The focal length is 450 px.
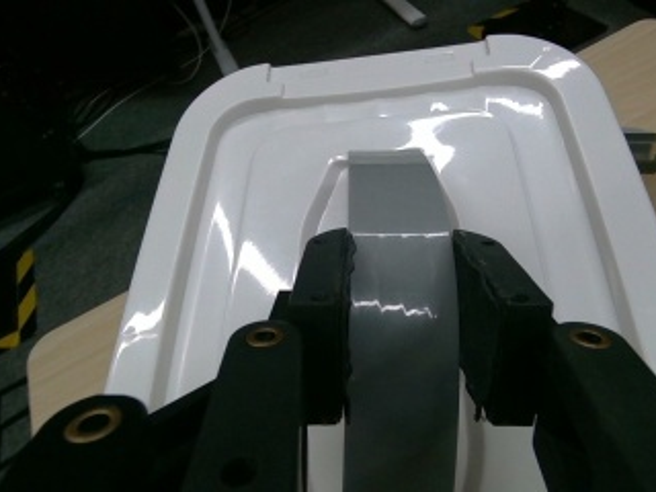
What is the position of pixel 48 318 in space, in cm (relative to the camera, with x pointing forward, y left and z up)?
(130.0, 77.8, -20.3)

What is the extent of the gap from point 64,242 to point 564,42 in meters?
1.74

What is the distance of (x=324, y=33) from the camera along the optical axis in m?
1.86

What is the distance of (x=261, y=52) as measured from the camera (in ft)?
6.17

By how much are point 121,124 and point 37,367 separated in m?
1.58

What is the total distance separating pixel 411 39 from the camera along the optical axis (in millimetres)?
1707

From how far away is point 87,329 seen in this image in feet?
1.43

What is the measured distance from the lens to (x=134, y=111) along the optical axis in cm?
181.7

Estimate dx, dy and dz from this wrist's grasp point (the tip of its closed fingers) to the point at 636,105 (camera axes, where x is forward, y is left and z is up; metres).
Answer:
(0.334, -0.310, 0.157)

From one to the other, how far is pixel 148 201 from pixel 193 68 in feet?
2.42

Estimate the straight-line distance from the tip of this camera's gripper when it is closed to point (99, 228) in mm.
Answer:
1550

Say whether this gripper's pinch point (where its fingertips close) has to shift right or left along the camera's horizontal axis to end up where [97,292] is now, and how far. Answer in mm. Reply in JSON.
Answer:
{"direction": "left", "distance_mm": 672}

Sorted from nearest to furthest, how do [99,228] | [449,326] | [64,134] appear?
[449,326], [99,228], [64,134]

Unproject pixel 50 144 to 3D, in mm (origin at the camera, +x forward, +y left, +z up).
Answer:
(1516, 901, 331)

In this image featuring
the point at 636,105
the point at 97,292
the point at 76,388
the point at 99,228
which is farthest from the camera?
the point at 99,228

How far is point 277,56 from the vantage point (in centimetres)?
183.5

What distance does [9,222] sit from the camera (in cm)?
157.1

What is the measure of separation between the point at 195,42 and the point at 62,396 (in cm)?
195.6

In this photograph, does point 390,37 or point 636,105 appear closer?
point 636,105

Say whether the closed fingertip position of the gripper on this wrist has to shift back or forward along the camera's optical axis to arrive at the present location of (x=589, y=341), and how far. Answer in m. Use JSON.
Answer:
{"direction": "back", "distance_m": 0.043}

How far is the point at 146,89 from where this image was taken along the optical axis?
1.90 m

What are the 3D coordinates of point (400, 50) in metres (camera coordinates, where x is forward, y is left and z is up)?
(1.685, -0.280, 0.751)

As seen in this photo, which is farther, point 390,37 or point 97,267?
point 390,37

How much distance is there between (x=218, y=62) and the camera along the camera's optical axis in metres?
1.86

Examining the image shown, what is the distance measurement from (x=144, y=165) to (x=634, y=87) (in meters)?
1.51

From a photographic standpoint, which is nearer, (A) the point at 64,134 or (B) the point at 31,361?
(B) the point at 31,361

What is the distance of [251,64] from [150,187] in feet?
2.25
